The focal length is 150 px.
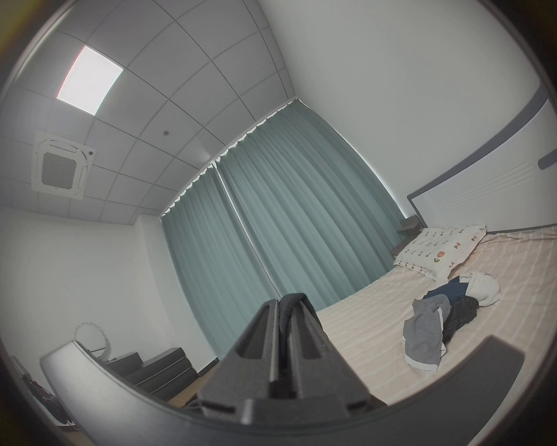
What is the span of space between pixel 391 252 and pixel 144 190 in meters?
3.563

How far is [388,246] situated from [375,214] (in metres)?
0.378

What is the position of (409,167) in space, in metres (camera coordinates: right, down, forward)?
(1.036, -0.436, 0.904)

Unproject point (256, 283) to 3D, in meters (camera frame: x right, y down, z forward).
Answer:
(-0.270, 0.766, 1.841)

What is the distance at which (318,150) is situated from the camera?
175.7cm

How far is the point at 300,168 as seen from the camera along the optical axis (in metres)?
1.805

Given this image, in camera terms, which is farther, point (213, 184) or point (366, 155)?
point (213, 184)

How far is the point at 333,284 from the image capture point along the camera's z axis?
155.2cm

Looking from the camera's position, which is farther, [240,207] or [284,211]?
[240,207]

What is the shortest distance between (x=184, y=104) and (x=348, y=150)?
6.647ft

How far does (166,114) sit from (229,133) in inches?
37.57

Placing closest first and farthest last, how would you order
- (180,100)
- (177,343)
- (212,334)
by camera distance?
(180,100), (177,343), (212,334)

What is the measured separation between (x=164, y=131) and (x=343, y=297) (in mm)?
2910

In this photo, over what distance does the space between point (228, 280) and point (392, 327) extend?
6.358 ft

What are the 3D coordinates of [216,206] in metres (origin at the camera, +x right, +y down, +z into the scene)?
(-0.918, -0.257, 2.158)

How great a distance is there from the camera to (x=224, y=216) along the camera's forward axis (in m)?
2.093

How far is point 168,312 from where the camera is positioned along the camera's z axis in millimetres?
1794

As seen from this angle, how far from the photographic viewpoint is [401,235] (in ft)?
4.515

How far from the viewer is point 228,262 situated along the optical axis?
200.3 centimetres

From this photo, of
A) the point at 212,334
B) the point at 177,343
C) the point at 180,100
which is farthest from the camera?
the point at 212,334

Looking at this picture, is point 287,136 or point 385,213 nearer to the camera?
point 385,213

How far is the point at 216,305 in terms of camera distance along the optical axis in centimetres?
201.7

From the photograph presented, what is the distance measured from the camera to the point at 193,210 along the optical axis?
232.4 cm
